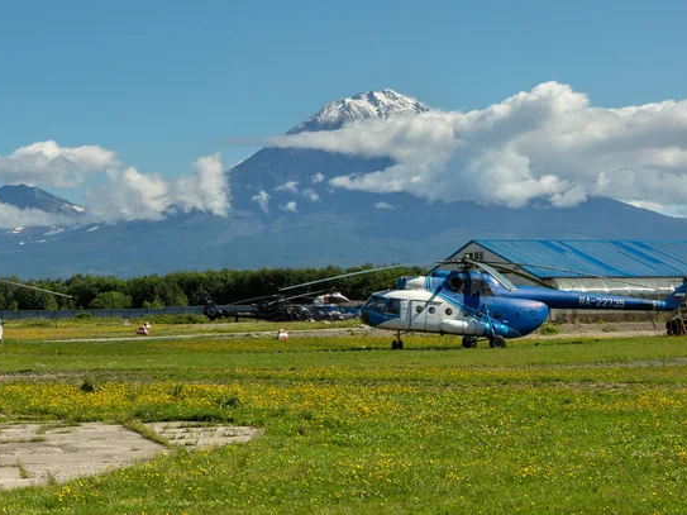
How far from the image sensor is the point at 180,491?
12720 millimetres

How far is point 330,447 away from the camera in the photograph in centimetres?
1620

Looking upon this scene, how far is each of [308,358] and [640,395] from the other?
1845 centimetres

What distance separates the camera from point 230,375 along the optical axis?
30.7 meters

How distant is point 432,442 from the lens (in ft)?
53.9

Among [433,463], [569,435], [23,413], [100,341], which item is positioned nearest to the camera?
[433,463]

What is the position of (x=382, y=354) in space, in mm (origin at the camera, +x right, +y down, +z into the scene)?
(1586, 3939, 42780)

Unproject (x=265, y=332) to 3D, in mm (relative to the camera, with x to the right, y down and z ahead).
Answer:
(-5350, 5093, 72191)

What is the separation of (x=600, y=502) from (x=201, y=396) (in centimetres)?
1266

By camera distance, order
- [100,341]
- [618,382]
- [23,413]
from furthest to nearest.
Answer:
1. [100,341]
2. [618,382]
3. [23,413]

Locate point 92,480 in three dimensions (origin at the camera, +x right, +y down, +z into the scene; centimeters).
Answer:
(-314, 279, 1328)

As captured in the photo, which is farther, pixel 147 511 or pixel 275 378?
pixel 275 378

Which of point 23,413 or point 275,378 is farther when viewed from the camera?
point 275,378

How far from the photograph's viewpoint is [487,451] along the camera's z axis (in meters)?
15.5

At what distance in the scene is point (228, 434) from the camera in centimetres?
1791

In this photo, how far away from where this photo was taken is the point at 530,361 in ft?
121

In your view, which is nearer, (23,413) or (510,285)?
(23,413)

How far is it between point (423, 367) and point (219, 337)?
32069mm

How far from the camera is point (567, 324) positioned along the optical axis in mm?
78990

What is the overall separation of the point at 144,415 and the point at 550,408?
786cm

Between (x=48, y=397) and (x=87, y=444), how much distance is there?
6957 mm

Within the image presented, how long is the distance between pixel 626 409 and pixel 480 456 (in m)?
6.45

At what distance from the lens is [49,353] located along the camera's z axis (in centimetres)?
4629
